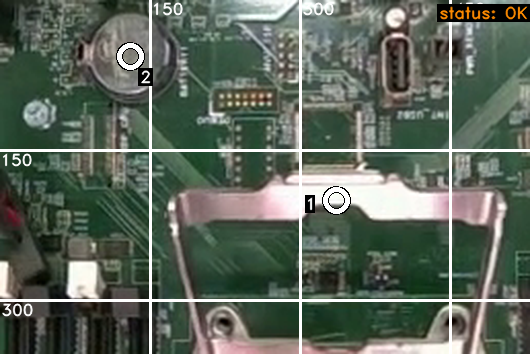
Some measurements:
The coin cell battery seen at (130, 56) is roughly 22 millimetres across.
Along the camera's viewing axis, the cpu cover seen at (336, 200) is 145 millimetres out.
